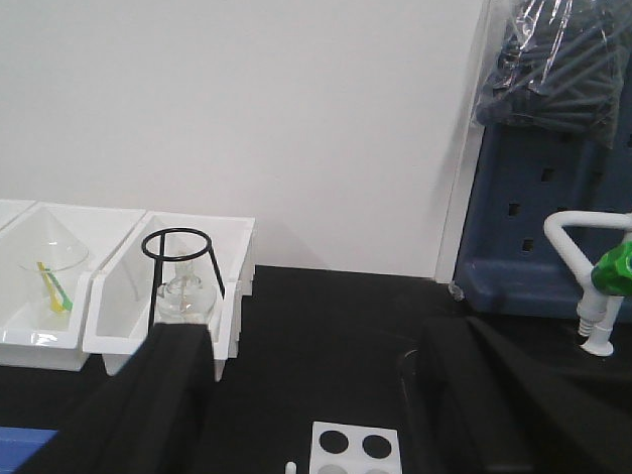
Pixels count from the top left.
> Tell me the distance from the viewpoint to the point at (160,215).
about 71.2 cm
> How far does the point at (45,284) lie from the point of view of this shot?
about 60.3 cm
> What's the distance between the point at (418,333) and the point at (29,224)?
about 54.7 cm
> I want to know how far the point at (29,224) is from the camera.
about 68.0 cm
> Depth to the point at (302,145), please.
about 73.4 cm
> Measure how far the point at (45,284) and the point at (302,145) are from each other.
about 38.1 cm
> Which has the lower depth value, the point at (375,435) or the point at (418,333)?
the point at (375,435)
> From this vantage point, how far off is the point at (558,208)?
about 73.3 cm
